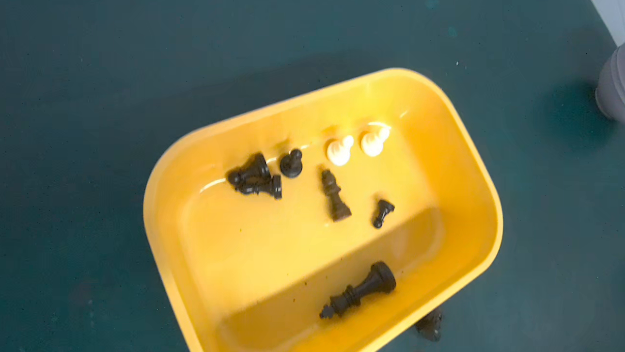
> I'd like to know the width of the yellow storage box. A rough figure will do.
163 mm
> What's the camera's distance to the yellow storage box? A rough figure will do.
256 mm
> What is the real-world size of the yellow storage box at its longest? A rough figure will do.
239 mm
